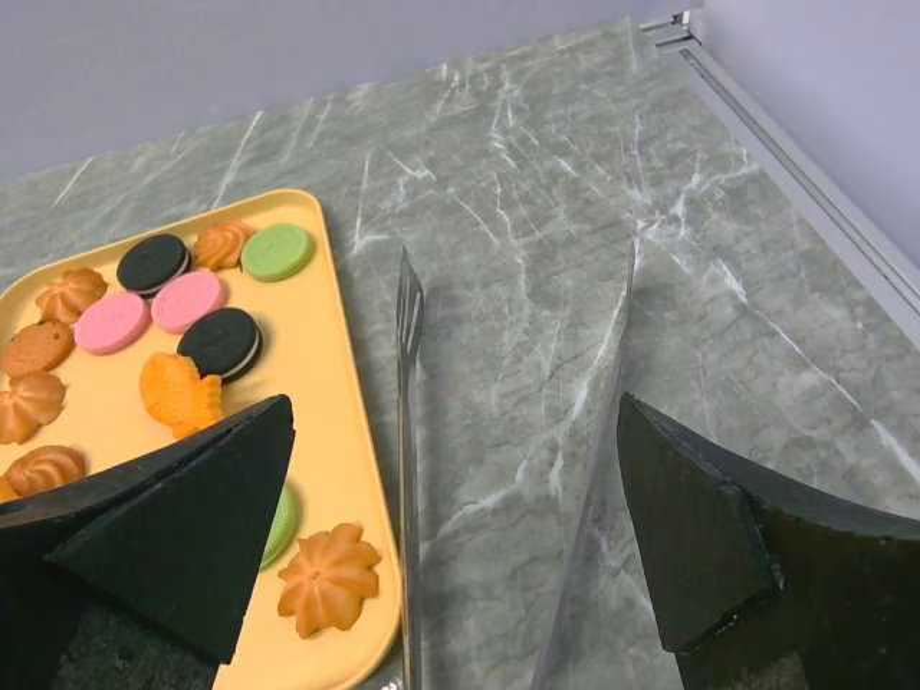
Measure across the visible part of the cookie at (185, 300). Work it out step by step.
Physical span ≈ 4.4 cm
Edge pixels: (155, 321), (219, 279)
Span in pixels = sqrt((219 - 155)^2 + (321 - 279)^2) = 77 px
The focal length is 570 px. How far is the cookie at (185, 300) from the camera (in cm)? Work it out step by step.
Distance from the camera = focal length * physical span / span in pixels = 570 * 4.4 / 77 = 32.6 cm
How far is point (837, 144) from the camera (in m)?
0.359
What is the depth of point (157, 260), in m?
0.359
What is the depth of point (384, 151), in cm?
41.8
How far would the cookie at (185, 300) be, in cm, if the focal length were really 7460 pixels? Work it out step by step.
Distance from the camera = focal length * physical span / span in pixels = 7460 * 4.4 / 77 = 426.3 cm
